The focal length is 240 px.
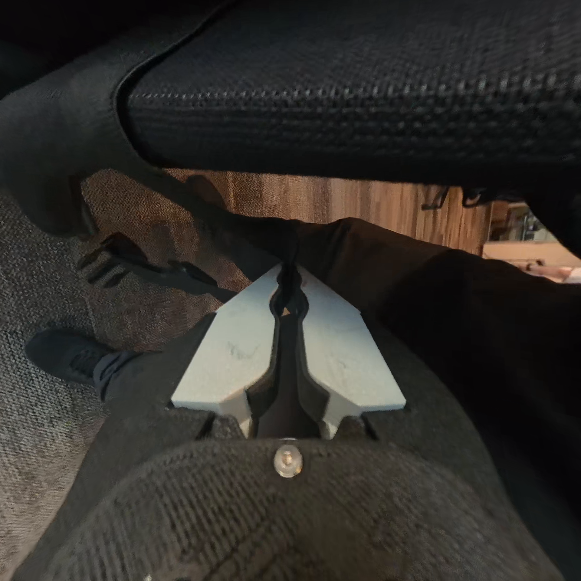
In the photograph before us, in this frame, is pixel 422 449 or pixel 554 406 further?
pixel 554 406

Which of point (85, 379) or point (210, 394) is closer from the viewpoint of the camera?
point (210, 394)

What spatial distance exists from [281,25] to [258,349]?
0.326 ft

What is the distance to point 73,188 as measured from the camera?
187 mm

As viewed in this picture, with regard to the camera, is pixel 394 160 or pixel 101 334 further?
pixel 101 334

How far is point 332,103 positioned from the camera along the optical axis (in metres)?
0.054

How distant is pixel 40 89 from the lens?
0.115 meters

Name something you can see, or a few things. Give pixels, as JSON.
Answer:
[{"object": "black mesh chair seat", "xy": [346, 103]}]

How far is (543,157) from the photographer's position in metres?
0.045

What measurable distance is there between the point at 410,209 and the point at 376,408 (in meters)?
2.691

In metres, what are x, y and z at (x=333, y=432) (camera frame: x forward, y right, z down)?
(0.074, 0.013, 0.043)

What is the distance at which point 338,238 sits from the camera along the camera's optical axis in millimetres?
322

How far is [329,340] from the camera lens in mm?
84

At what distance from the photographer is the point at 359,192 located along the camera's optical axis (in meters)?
1.630

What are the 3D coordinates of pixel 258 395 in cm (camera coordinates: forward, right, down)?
(7.0, -0.9, 3.0)

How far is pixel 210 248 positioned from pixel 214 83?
2.857 ft

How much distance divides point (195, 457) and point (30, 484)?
0.954 meters

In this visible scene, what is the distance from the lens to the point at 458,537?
0.040 meters
